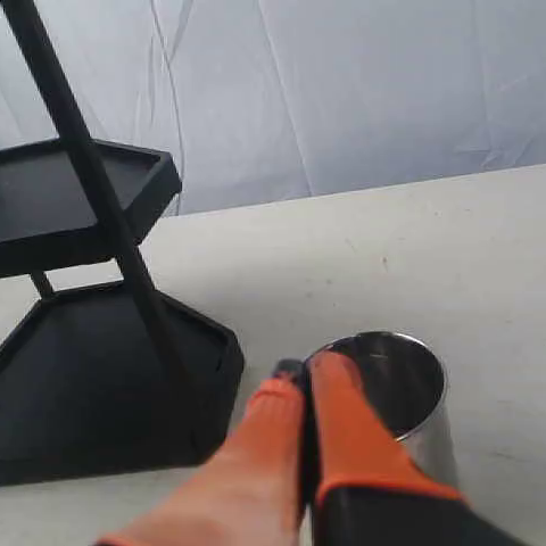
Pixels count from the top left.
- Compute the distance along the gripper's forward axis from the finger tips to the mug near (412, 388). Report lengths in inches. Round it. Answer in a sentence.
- The along-axis distance from the fingertips to the mug near (412, 388) works out to 6 inches.
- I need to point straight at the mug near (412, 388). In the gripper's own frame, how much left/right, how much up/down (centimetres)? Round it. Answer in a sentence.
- The in-plane displacement from the gripper axis to the mug near (412, 388) amounts to 6 centimetres to the right and 11 centimetres down.
